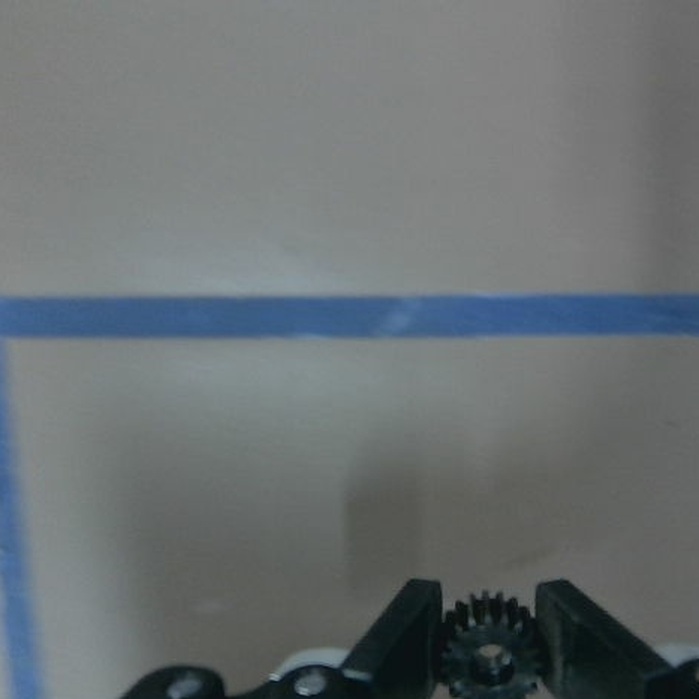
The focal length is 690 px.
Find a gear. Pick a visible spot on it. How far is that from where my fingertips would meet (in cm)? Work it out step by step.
Where the fingertips would meet: at (486, 610), depth ~ 16.0 cm
Gear: at (490, 680), depth ~ 11.1 cm
Ahead = object depth - fingertip depth = 11.1 - 16.0 = -4.9 cm
Right of the fingertips ~ -0.3 cm
Down from the fingertips ~ -0.7 cm
Straight-line distance = sqrt(ahead**2 + right**2 + down**2) = sqrt((-4.9)**2 + (-0.3)**2 + (-0.7)**2) = 5.0 cm
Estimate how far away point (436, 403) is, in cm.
17.3
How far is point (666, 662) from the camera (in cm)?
10.7
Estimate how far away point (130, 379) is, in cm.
17.3
